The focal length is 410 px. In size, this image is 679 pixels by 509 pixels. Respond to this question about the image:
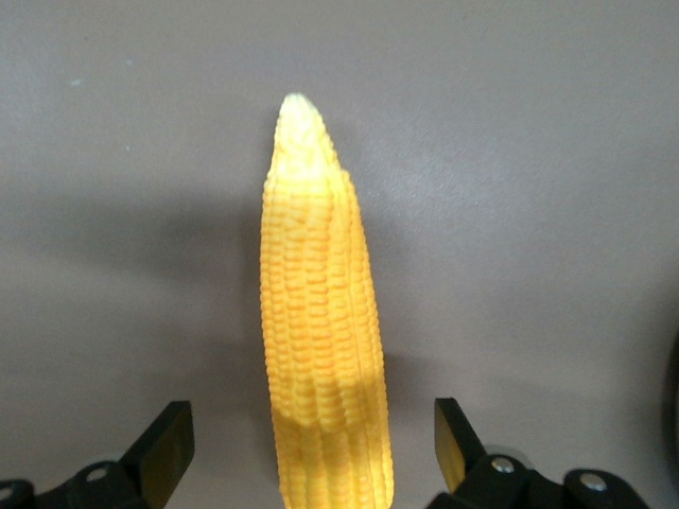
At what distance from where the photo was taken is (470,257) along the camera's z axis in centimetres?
18.7

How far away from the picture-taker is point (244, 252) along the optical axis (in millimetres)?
183

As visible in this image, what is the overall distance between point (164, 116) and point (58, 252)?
0.076 meters

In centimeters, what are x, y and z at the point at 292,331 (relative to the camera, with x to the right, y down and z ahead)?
(-1.8, 2.7, 14.6)

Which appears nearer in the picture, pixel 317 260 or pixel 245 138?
pixel 317 260

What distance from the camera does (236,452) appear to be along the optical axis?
0.632ft

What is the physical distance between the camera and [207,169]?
0.178m

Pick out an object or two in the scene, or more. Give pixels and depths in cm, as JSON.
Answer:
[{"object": "corn", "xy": [318, 308], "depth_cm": 14.5}]

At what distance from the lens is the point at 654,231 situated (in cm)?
18.8

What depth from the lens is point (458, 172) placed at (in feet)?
0.597

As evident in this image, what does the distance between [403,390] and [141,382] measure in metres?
0.121

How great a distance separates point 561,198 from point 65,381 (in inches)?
9.48

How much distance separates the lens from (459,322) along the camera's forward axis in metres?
0.190

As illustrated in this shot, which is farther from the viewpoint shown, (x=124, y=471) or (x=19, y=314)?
(x=19, y=314)

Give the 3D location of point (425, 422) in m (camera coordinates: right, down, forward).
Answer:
(0.040, 0.079, 0.195)

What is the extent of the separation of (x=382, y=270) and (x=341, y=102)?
0.250 feet

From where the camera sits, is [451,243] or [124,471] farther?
[451,243]

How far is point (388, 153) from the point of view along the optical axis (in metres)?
0.180
